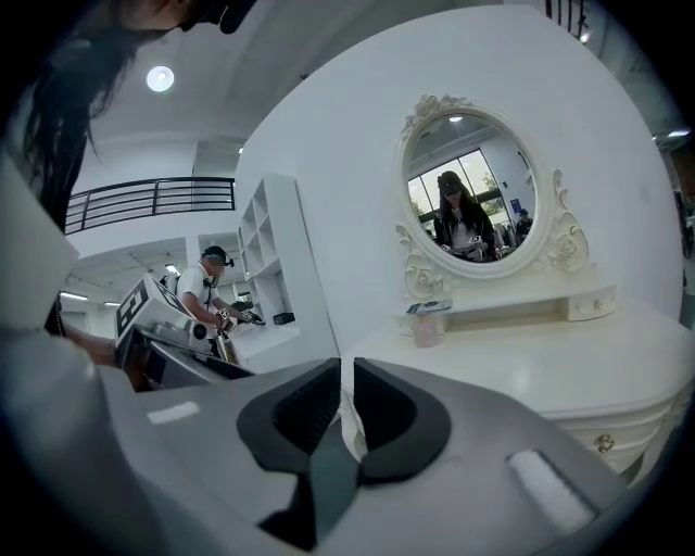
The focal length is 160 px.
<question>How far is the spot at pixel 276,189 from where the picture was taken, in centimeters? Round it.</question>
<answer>around 104 cm</answer>
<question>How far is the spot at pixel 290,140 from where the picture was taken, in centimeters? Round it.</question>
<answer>around 114 cm</answer>
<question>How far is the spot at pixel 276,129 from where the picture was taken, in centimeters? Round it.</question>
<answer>around 131 cm</answer>
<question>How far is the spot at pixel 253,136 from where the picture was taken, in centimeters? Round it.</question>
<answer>around 181 cm</answer>
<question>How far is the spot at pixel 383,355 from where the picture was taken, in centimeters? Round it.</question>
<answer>around 47 cm</answer>
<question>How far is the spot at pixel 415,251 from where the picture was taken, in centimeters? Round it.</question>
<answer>around 60 cm</answer>
